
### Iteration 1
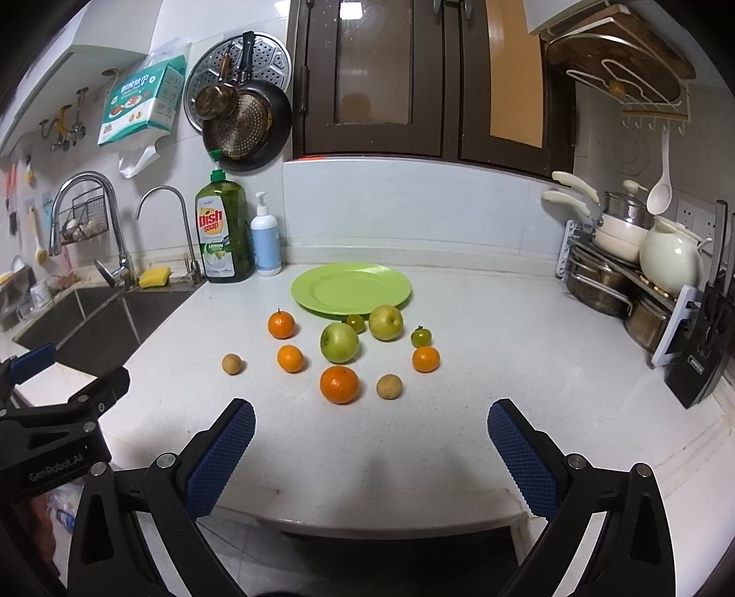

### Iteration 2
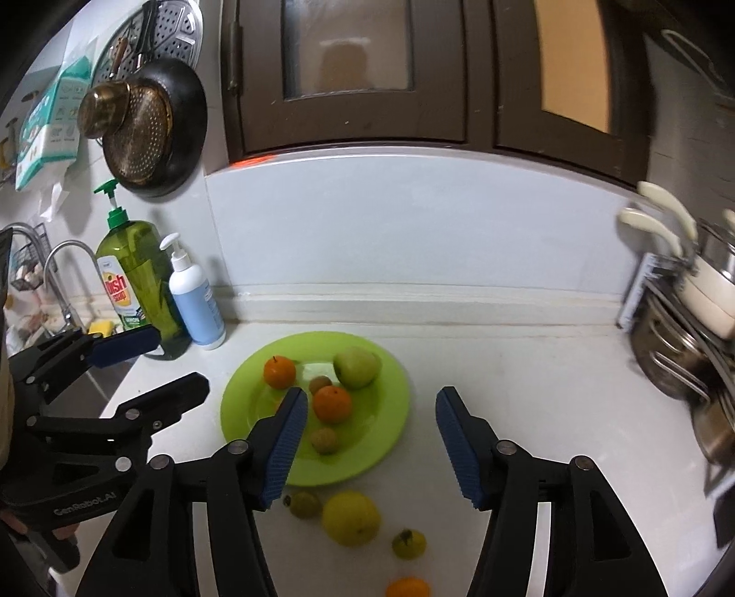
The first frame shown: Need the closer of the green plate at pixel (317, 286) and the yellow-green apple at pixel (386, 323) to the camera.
The yellow-green apple.
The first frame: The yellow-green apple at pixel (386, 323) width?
Just about 0.049 metres.
